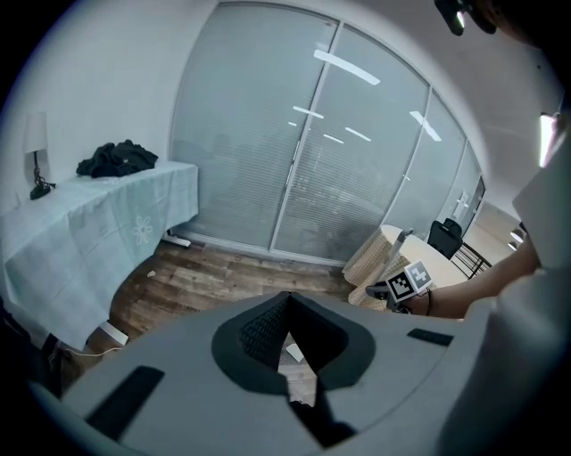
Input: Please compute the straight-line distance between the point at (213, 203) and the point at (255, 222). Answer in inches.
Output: Roughly 16.5 inches in a straight line.
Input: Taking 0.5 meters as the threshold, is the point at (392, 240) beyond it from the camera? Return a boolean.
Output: true
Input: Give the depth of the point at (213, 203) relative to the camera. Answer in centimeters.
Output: I'd say 111.7 centimeters.
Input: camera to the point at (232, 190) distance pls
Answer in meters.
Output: The point at (232, 190) sits about 1.076 meters away.
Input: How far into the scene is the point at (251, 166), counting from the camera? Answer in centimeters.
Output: That's 99.7 centimeters.
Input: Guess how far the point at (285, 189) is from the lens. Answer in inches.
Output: I'd say 43.4 inches.
